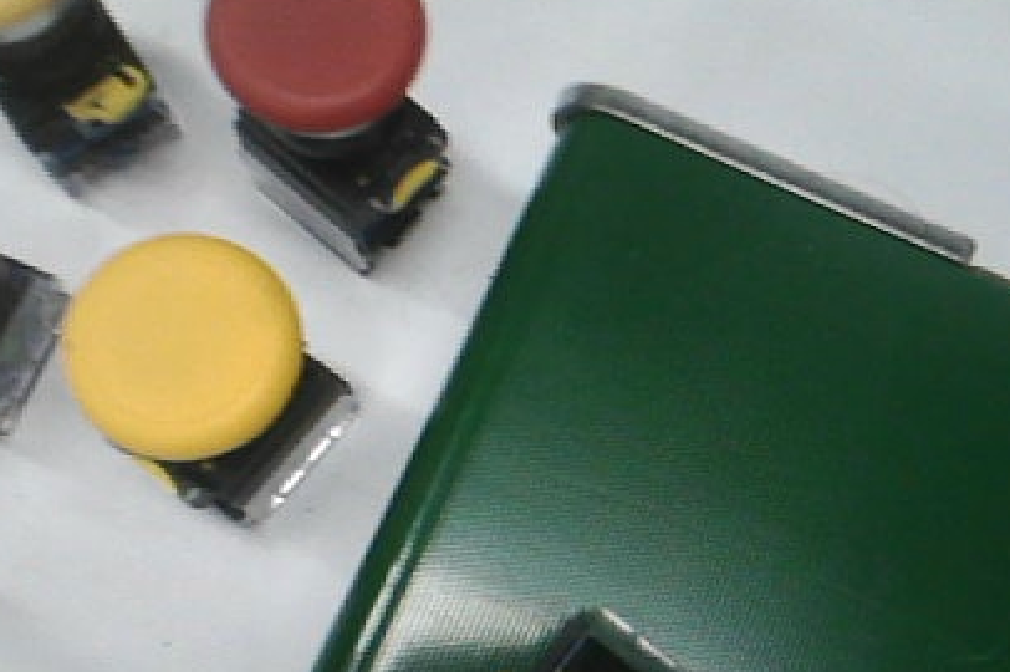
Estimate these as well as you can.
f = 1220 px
How wide is the yellow button at pixel (180, 334) from the gripper's point of view in cm? Leave out the unit. -> 3.8
What's the camera's distance to the red button at pixel (319, 43) in cm? Leave out the unit. -> 21.3
